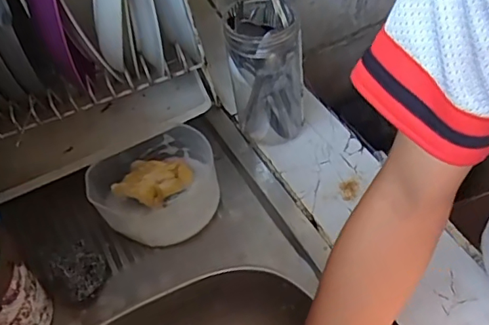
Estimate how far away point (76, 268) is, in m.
0.57
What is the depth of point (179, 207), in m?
0.61
